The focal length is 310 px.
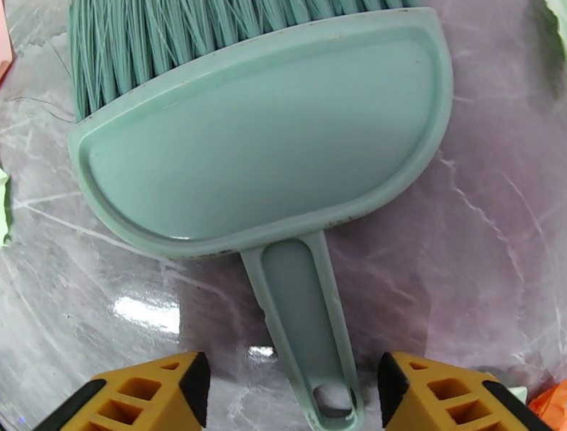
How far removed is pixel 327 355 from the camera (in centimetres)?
8.8

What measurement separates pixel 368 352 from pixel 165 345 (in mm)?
71

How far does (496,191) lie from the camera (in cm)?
7.8

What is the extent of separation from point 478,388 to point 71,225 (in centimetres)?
14.3

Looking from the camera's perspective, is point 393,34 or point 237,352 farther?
point 237,352

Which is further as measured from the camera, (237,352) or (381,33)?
(237,352)

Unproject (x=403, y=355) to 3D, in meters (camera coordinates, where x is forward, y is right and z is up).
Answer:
(0.082, 0.037, -0.043)

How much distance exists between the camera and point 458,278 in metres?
0.084

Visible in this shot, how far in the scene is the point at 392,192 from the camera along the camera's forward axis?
3.13 inches

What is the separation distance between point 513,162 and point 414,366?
72 mm

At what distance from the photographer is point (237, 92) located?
0.078 metres

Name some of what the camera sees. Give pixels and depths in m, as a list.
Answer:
- brush handle [305,313]: 0.086 m

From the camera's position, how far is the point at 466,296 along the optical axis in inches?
3.32

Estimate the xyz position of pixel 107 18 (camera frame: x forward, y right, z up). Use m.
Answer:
(0.072, -0.061, 0.067)

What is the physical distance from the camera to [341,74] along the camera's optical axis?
7.6 centimetres

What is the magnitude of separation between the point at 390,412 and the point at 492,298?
52mm

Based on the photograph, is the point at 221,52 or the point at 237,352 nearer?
the point at 221,52

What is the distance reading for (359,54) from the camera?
0.074m
